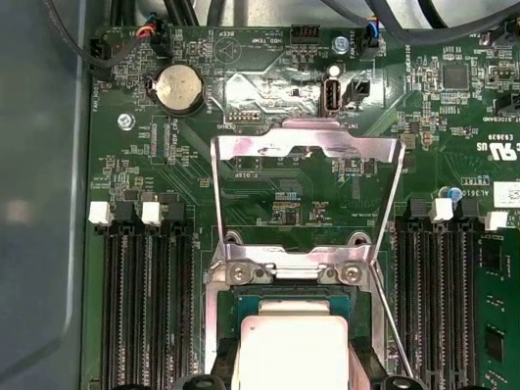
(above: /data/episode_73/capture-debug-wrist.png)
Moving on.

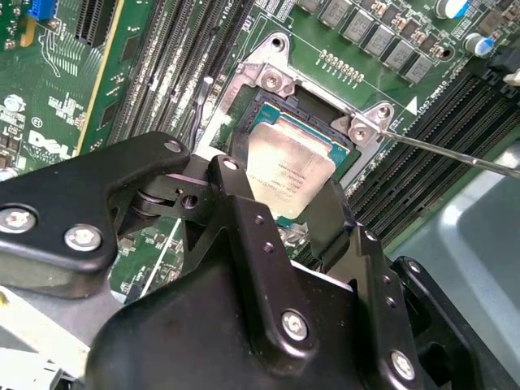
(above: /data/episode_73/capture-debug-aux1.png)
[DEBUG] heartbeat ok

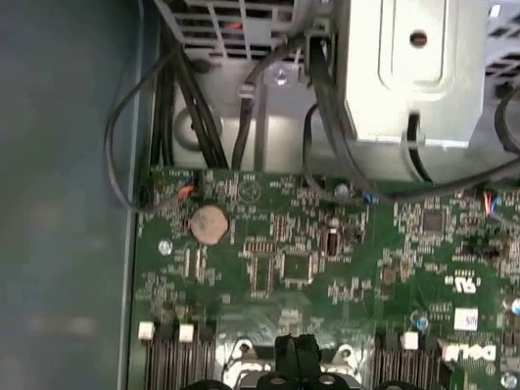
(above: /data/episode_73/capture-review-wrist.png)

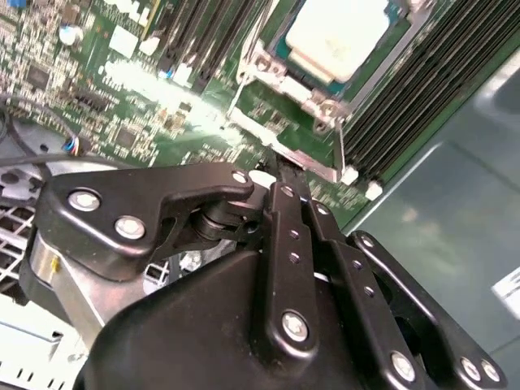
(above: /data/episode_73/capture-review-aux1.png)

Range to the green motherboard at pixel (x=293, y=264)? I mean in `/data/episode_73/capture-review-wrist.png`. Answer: About 21 centimeters.
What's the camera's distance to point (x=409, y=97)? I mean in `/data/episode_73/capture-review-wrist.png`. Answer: About 13 centimeters.
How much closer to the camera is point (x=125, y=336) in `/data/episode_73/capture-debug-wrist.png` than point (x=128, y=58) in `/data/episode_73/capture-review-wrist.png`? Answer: 3 centimeters.
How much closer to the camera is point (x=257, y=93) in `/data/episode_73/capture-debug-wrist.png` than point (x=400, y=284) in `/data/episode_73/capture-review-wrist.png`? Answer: 4 centimeters.
